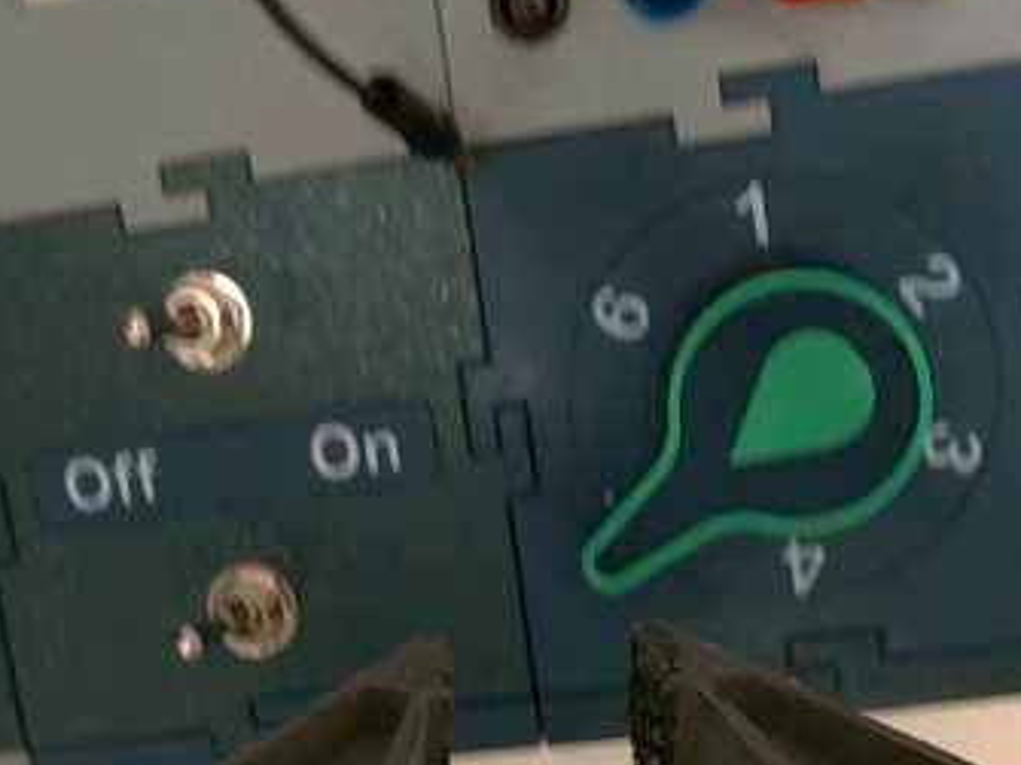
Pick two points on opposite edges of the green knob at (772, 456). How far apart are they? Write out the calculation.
True span ≈ 3.9 cm
Edge pixels: (661, 403), (881, 509)
Span in pixels = sqrt((881 - 661)^2 + (509 - 403)^2) = 244 px
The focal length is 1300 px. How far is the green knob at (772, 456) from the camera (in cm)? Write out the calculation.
Distance from the camera = focal length * true span / span in pixels = 1300 * 3.9 / 244 = 20.8 cm
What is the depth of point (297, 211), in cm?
23.2
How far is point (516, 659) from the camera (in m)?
0.24
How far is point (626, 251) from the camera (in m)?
0.23
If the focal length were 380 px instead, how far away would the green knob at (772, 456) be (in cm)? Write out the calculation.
Distance from the camera = focal length * true span / span in pixels = 380 * 3.9 / 244 = 6.1 cm
